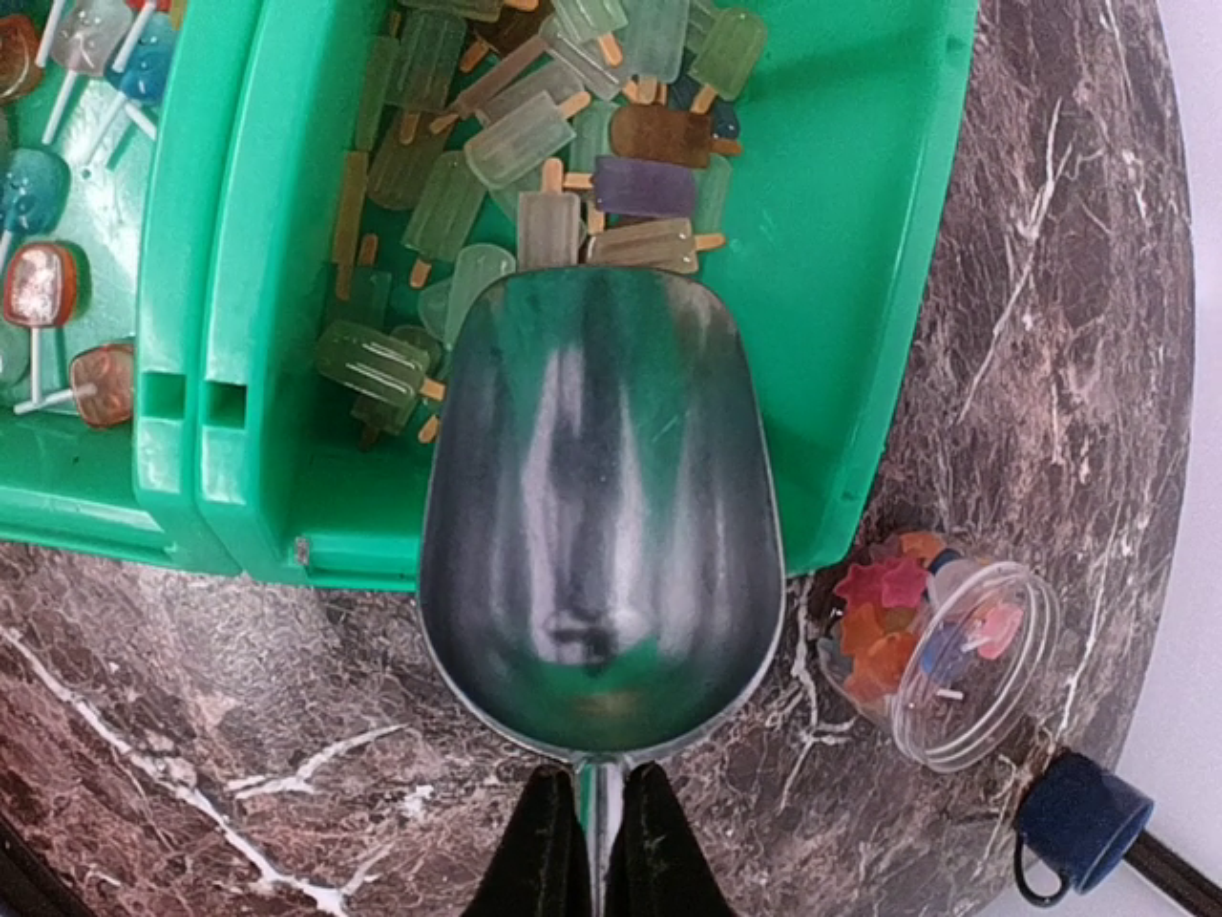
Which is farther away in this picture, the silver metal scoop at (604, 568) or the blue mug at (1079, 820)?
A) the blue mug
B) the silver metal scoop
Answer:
A
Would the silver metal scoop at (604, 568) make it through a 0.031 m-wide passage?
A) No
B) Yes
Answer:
A
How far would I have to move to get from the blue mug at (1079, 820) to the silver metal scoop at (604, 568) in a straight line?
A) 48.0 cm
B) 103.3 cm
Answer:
A
